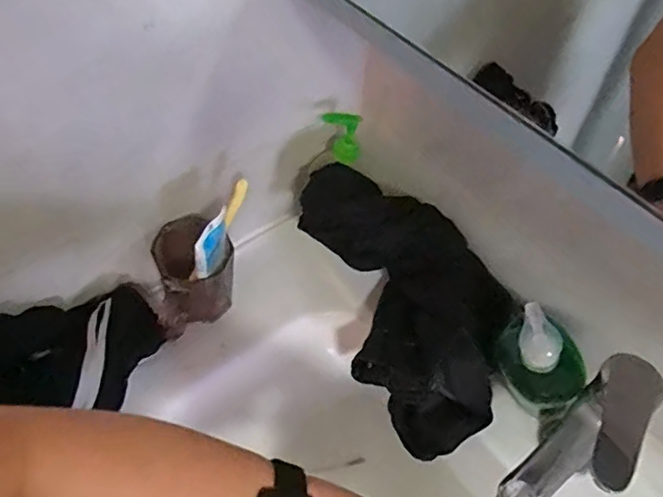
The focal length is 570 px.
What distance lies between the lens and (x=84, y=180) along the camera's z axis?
0.488 metres

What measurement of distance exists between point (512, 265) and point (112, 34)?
0.409 m

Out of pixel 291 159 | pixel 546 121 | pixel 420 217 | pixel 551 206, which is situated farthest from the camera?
pixel 546 121

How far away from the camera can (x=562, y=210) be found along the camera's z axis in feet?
1.670

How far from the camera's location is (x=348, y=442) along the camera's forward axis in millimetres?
638

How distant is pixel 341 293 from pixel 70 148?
318 millimetres

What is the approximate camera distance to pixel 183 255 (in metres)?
0.586

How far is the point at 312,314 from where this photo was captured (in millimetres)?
640

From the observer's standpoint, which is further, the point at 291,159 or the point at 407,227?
the point at 291,159

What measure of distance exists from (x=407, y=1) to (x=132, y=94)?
11.87 inches

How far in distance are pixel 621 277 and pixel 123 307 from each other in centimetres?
45.8

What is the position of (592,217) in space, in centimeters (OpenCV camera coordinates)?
(22.7, -2.7, 49.3)

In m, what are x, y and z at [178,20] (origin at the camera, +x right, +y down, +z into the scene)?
(-0.122, -0.181, 0.451)

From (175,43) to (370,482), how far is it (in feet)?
1.597

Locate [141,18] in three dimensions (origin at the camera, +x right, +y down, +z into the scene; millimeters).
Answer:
(-143, -172, 426)

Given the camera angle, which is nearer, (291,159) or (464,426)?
(464,426)

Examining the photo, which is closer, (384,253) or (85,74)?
(85,74)

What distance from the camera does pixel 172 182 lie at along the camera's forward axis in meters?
0.549

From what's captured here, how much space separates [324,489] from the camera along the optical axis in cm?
34.1

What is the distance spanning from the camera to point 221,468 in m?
0.324

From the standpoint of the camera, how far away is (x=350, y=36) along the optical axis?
54.7 cm

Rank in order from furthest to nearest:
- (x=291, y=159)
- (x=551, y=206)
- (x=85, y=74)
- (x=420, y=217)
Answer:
1. (x=291, y=159)
2. (x=420, y=217)
3. (x=551, y=206)
4. (x=85, y=74)

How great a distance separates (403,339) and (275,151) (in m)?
0.240
